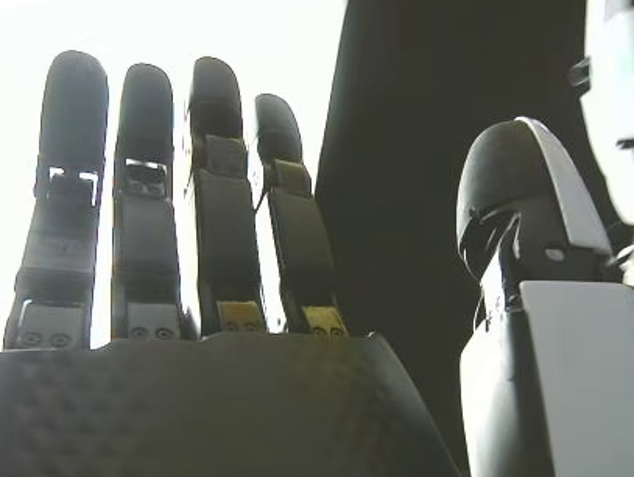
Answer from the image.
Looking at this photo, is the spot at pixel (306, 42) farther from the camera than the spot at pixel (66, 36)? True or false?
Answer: true
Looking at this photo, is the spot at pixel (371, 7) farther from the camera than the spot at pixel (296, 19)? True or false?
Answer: true
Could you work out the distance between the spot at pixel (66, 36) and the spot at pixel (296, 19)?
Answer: 24.8 cm
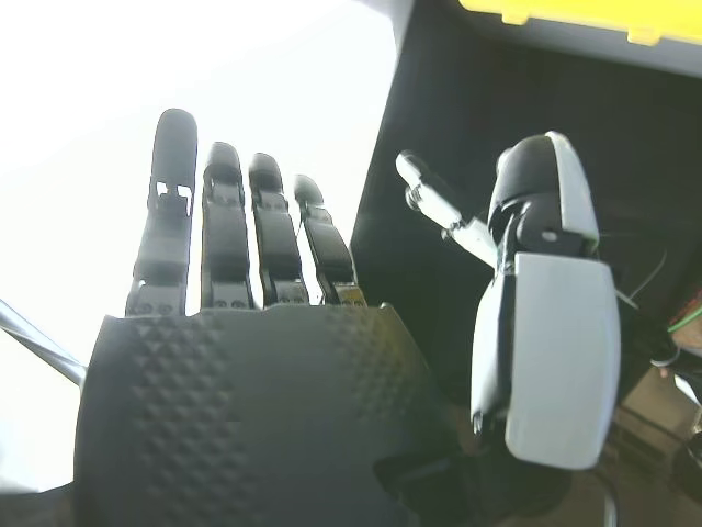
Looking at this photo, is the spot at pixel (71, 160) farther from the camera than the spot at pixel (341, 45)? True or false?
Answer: false
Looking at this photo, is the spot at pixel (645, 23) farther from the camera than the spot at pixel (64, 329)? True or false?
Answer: false
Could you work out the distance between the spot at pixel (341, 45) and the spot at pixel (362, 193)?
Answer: 23.2 cm
